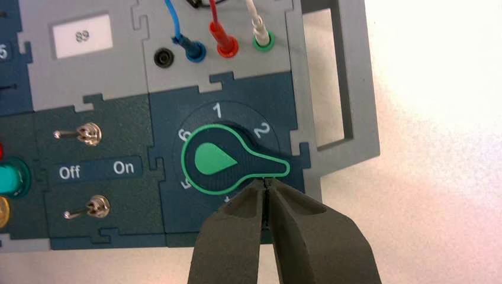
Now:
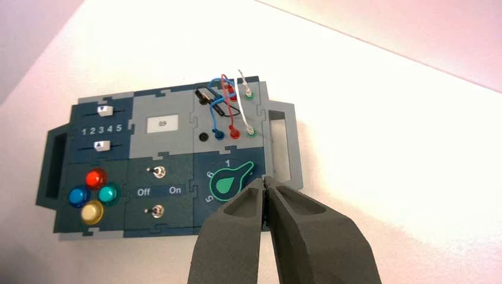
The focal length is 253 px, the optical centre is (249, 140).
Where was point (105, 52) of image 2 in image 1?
out of view
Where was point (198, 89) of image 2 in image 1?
out of view
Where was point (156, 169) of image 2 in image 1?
[84, 129]
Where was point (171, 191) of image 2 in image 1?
[118, 169]
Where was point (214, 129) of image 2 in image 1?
[178, 39]
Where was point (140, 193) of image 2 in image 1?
[64, 175]
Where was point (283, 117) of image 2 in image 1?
[331, 1]
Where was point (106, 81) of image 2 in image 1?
out of view
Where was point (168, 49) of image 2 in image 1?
out of view
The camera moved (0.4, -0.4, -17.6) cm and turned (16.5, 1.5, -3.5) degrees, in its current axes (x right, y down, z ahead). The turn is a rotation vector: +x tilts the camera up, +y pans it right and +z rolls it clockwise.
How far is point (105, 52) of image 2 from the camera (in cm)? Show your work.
Match in image 1: out of view, so can't triangulate
Depth: about 53.2 cm
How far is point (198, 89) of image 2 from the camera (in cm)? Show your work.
Match in image 1: out of view, so can't triangulate
Depth: about 37.1 cm
